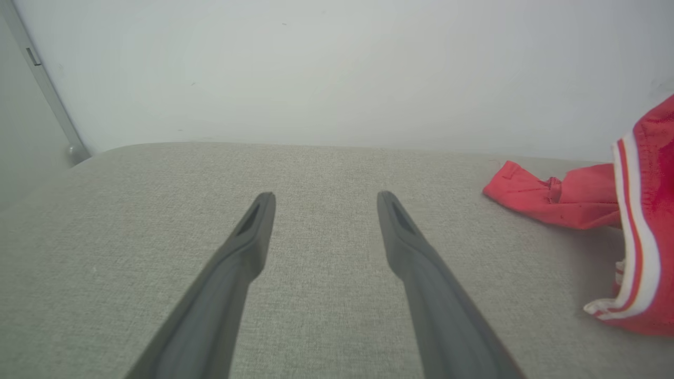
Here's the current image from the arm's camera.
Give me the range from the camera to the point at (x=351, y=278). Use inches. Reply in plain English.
Seen from the camera, the point at (x=351, y=278) lies at a depth of 8.0 inches.
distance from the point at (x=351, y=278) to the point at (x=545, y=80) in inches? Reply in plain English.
In the real scene, the point at (x=351, y=278) and the point at (x=545, y=80) are separated by 24.5 inches, point to point.
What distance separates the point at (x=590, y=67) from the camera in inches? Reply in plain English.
Looking through the camera, the point at (x=590, y=67) is about 20.5 inches away.
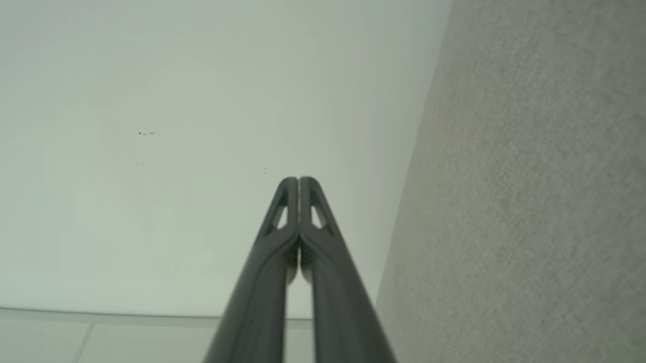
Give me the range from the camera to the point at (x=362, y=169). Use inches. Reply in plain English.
Seen from the camera, the point at (x=362, y=169) lies at a depth of 25.6 inches.
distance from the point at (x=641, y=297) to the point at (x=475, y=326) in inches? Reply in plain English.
In the real scene, the point at (x=641, y=297) and the point at (x=475, y=326) are separated by 5.3 inches, point to point.
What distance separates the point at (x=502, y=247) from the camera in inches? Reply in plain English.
Looking through the camera, the point at (x=502, y=247) is about 8.6 inches away.
